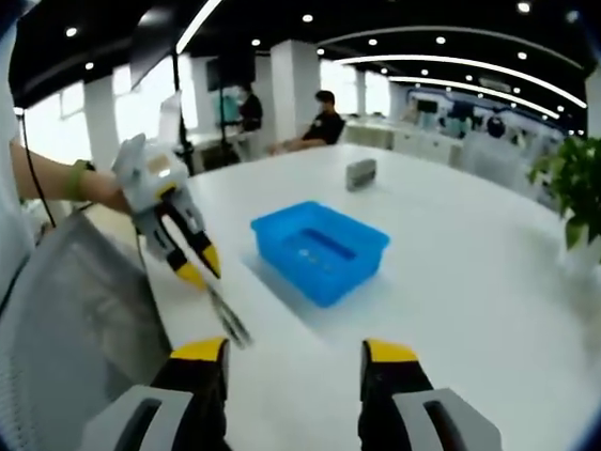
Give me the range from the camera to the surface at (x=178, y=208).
26 cm
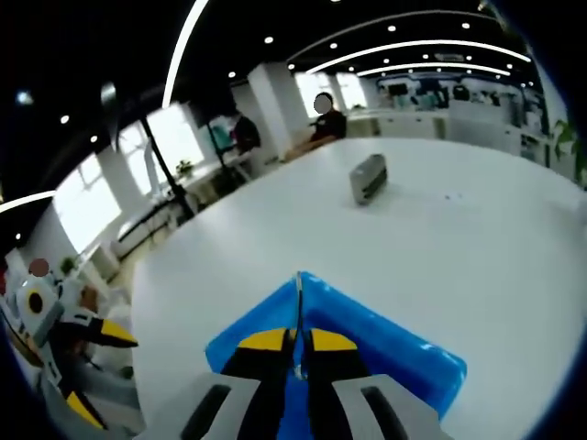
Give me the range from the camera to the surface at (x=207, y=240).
44 cm
